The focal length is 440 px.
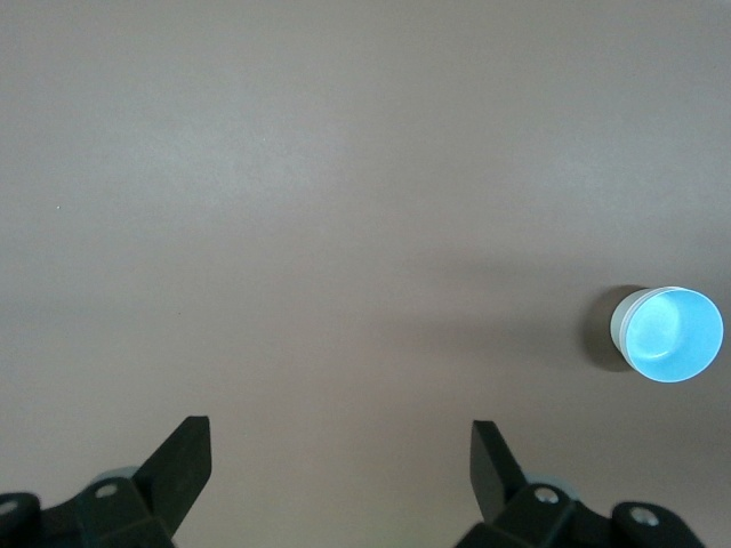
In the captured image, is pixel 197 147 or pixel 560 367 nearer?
pixel 197 147

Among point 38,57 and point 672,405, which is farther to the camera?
point 672,405

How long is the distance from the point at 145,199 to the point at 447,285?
409 mm

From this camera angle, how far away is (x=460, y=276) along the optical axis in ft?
1.922

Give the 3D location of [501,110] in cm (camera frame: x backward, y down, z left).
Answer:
(-55.3, -21.2, -16.7)

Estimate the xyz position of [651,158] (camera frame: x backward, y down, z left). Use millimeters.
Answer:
(-562, -155, -362)

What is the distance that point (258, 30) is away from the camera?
1.766ft

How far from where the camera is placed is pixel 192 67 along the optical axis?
54.5cm

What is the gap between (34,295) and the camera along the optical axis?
0.590 meters

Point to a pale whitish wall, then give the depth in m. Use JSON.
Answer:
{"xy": [624, 324], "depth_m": 0.544}

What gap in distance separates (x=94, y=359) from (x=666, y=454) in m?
0.811

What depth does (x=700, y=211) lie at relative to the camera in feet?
1.876

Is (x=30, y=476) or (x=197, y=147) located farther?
(x=30, y=476)

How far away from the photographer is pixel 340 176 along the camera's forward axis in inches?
22.27

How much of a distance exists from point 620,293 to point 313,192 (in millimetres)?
429

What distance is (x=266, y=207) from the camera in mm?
572

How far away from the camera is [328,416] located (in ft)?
2.018

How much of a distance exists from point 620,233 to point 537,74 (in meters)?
0.231
